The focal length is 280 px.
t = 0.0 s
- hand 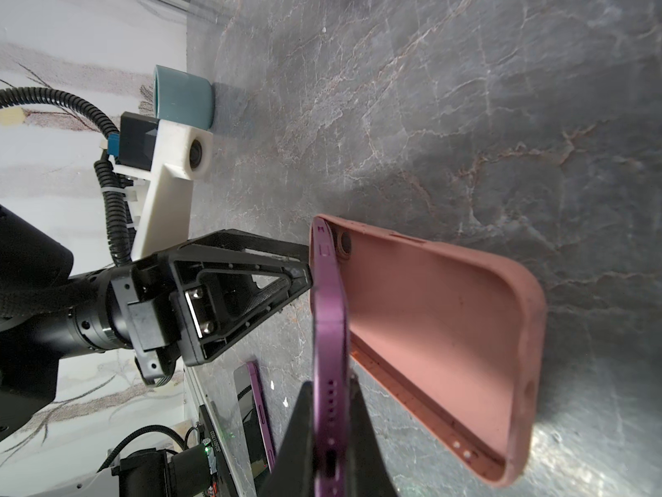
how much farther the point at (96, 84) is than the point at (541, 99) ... 434 millimetres
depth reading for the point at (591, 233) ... 91 millimetres
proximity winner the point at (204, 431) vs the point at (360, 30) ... the point at (360, 30)
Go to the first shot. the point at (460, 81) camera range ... 121 millimetres
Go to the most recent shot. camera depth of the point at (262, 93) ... 283 millimetres
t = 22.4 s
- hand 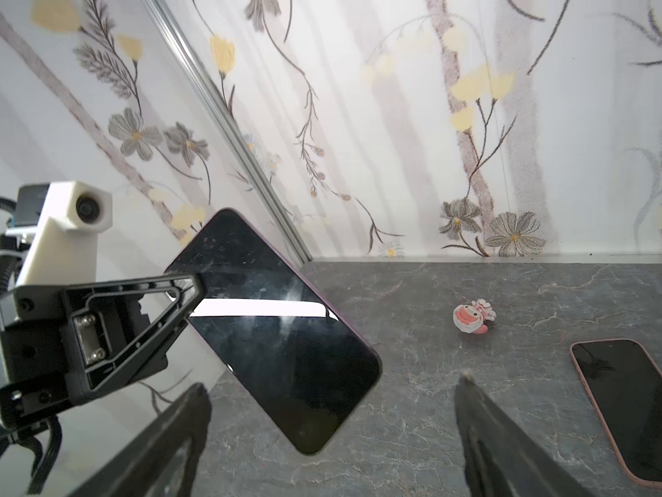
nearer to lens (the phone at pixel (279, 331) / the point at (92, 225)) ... the phone at pixel (279, 331)
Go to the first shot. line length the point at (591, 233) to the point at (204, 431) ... 632 millimetres
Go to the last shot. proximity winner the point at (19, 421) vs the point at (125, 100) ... the point at (19, 421)
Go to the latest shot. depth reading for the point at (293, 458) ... 465 millimetres
